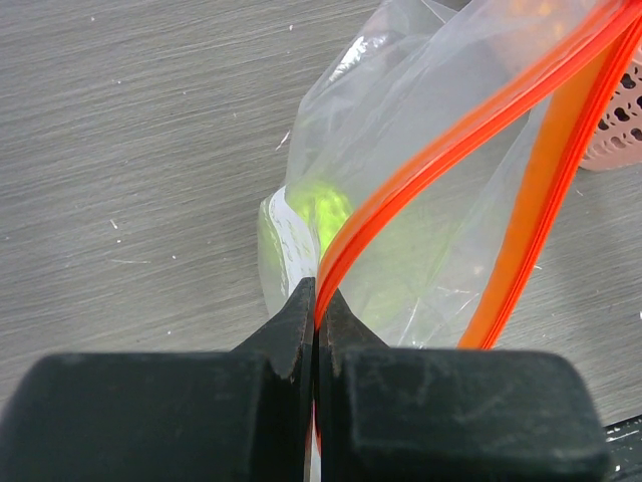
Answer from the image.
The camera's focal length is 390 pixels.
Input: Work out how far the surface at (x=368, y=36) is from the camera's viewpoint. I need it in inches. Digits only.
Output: 16.5
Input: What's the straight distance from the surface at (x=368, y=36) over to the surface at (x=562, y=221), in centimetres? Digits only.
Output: 28.7
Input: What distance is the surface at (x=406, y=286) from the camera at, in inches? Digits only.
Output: 15.8
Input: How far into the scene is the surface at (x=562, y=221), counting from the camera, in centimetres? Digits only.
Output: 41.8
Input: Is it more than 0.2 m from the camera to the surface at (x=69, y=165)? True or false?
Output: True.
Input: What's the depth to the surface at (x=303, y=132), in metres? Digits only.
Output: 0.405
